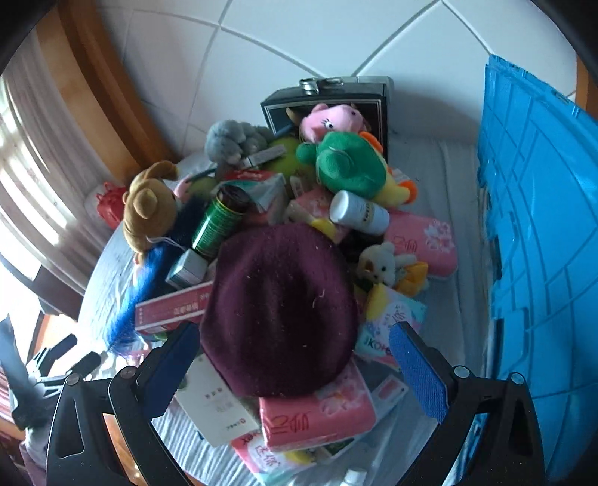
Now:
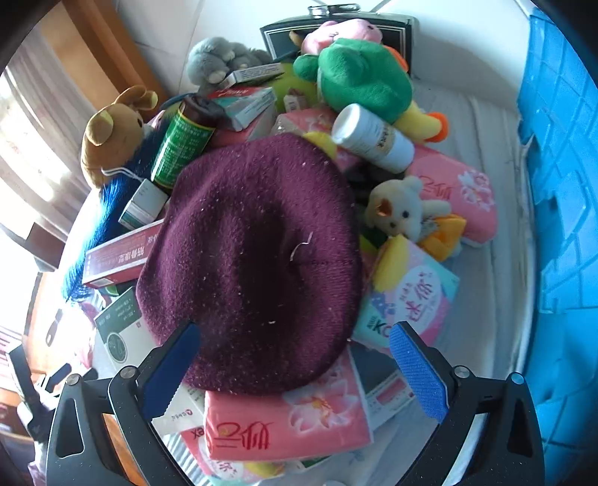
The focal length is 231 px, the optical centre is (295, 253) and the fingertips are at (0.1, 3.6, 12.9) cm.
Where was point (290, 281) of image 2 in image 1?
[314, 320]
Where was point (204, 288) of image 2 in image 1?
[257, 328]
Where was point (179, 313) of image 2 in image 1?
[240, 346]
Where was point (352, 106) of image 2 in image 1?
[342, 193]
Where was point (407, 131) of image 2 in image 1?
[384, 202]
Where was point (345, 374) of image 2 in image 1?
[353, 376]
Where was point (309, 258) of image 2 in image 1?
[324, 305]
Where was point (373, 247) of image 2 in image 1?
[364, 292]
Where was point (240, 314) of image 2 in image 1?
[284, 343]
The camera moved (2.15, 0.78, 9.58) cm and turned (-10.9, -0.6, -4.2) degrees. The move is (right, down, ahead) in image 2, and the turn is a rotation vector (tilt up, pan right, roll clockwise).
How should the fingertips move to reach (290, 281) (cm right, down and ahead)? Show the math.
Match in image 1: (314, 320)
Lens distortion: small
Without the rotation = (314, 320) rotated by (10.9, 0.6, 4.2) degrees = (313, 276)
Disparity in x = 313 - 290 = 23 px
Pixels from centre = 313 - 295 = 18 px
Depth = (focal length * move right - pixels from centre * move ahead) / disparity = (231 * 2.15 - 18 * 9.58) / 23 = (496.65 - 172.44) / 23 = 324.21 / 23 = 14.1 cm
Right of the camera = (x - centre x) * depth / focal length = (290 - 295) * 14.1 / 231 = -0.3 cm
Down from the camera = (y - centre y) * depth / focal length = (281 - 253) * 14.1 / 231 = 1.7 cm
From the fingertips = (right, down, depth) - fingertips = (-0.3, 1.7, 14.1) - (0.1, 3.6, 12.9) = (-0.4, -1.9, 1.2) cm
Between the fingers? no
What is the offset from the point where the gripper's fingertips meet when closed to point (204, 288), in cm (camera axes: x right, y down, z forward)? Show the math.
Match in image 1: (257, 328)
Lens distortion: small
Without the rotation = (257, 328) rotated by (10.9, 0.6, 4.2) degrees = (257, 279)
Disparity in x = 257 - 204 = 53 px
Pixels from centre = 257 - 295 = -38 px
Depth = (focal length * move right - pixels from centre * move ahead) / disparity = (231 * 2.15 - (-38) * 9.58) / 53 = (496.65 - (-364.04)) / 53 = 860.69 / 53 = 16.2 cm
Right of the camera: about -6.9 cm
Down from the camera: about 2.6 cm
From the fingertips = (right, down, depth) - fingertips = (-6.9, 2.6, 16.2) - (0.1, 3.6, 12.9) = (-7.0, -1.0, 3.3) cm
Between the fingers? no
